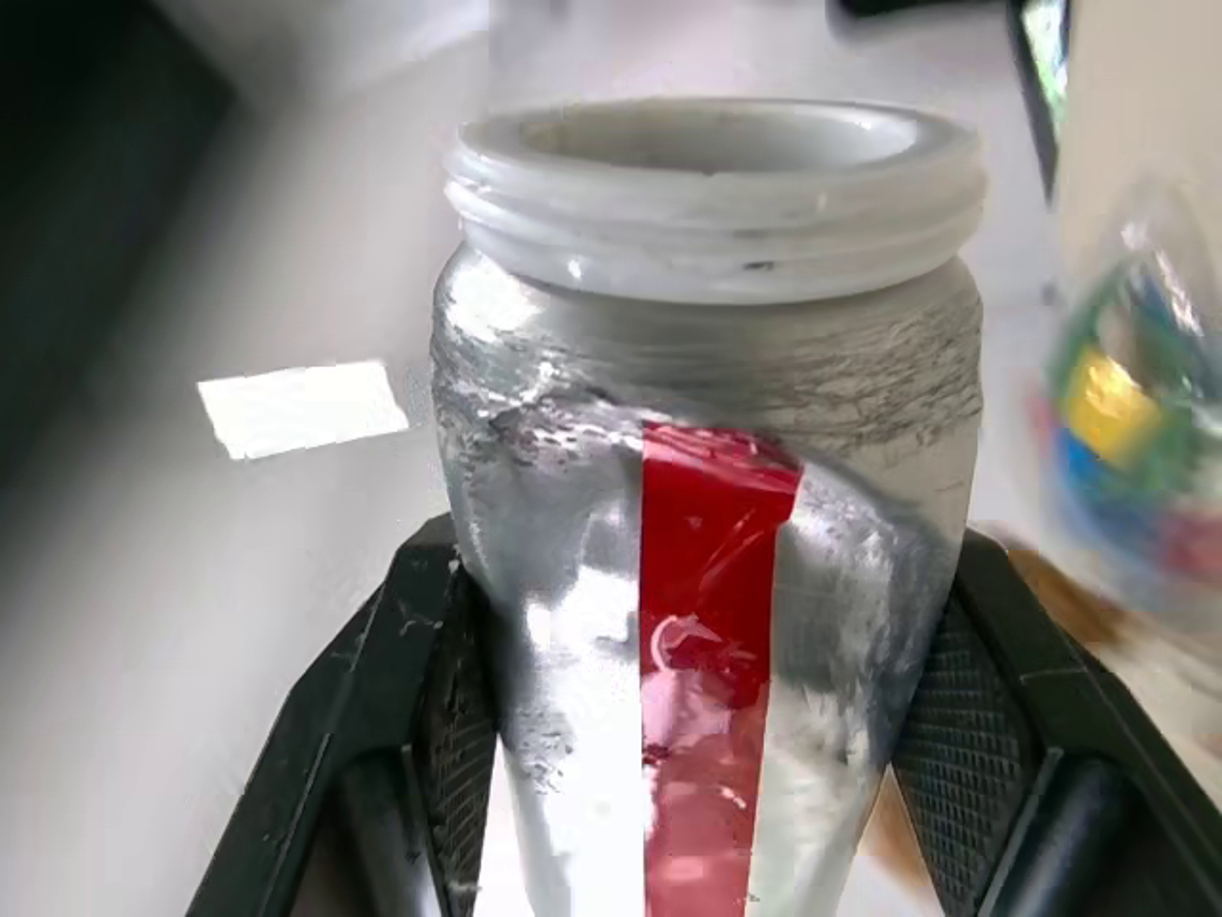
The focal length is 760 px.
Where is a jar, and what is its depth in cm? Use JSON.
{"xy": [713, 516], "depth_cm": 5.9}
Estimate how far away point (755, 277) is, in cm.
5.5
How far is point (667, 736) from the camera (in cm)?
7.1
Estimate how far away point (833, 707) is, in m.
0.07
